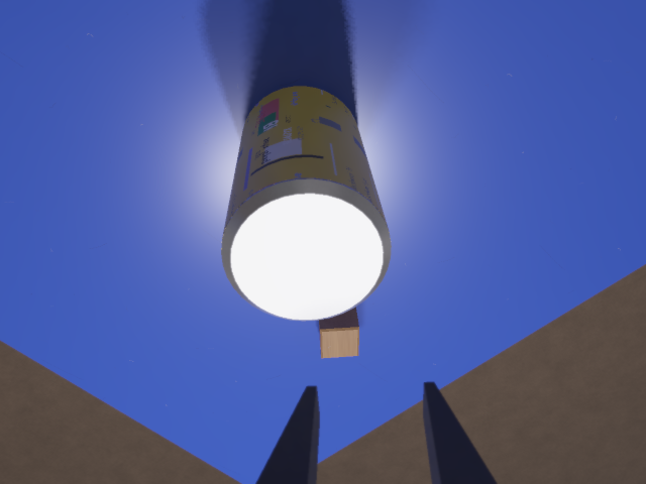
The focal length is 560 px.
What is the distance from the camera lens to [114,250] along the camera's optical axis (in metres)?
0.350

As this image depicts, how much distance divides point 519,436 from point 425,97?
1.658 meters

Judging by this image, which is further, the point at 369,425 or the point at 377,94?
the point at 369,425

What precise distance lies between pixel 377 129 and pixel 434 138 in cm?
3.5

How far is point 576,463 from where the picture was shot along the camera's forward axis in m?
1.803

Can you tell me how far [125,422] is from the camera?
1.566m

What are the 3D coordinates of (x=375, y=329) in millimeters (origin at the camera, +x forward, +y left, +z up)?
(396, -38, -62)

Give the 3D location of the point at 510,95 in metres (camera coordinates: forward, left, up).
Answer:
(0.309, -0.106, 0.083)

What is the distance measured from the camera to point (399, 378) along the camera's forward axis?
424mm

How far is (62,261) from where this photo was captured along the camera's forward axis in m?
0.352

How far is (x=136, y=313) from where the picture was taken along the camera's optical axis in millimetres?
376

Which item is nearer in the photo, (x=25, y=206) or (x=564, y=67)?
(x=564, y=67)

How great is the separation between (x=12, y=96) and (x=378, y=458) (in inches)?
64.60

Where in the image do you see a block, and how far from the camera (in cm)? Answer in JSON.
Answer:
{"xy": [339, 335], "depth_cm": 36.3}

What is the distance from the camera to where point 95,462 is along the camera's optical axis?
1.645 meters

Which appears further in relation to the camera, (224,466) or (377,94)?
(224,466)

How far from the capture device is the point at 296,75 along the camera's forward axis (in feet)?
0.976

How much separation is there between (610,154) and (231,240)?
24.9 centimetres

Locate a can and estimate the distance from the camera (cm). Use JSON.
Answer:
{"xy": [304, 210], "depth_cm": 20.2}
